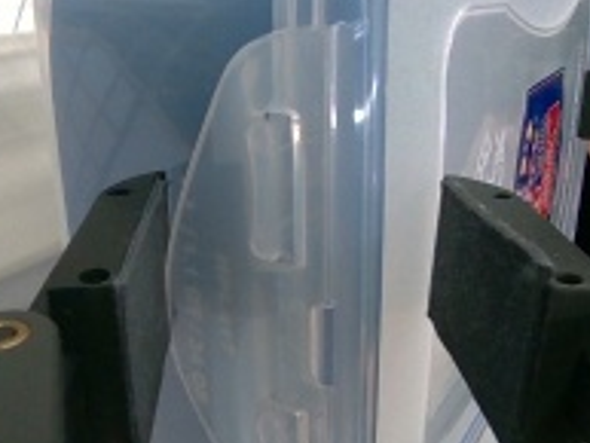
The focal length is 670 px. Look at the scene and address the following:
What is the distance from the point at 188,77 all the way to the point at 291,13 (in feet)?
0.102

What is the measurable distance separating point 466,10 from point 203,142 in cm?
8.1

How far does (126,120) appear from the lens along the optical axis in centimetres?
14.2

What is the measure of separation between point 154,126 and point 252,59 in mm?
36

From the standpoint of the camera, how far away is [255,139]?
112 mm

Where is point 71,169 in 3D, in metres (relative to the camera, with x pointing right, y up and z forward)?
(-0.054, 0.013, 0.159)

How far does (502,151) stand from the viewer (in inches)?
8.07

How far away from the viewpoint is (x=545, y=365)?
0.272ft

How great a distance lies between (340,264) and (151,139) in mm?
53

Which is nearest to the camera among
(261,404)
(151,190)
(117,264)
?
(117,264)

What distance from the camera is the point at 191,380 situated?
145mm

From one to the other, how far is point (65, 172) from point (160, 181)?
0.056 meters

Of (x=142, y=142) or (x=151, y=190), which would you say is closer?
(x=151, y=190)

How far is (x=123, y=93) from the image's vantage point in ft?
0.460

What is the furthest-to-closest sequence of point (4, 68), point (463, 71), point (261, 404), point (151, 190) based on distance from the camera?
point (4, 68) > point (463, 71) > point (261, 404) > point (151, 190)

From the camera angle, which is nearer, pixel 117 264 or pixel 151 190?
pixel 117 264

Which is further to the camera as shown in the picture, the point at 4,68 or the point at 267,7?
the point at 4,68

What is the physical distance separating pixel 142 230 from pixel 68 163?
7.4cm

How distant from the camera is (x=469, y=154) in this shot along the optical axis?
18.2 cm

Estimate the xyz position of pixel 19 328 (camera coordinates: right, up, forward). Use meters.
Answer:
(-0.031, -0.012, 0.074)

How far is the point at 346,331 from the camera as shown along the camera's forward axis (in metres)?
0.114

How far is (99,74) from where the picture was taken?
14.4 cm

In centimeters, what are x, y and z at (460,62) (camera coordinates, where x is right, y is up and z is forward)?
(4.0, 3.9, 16.7)
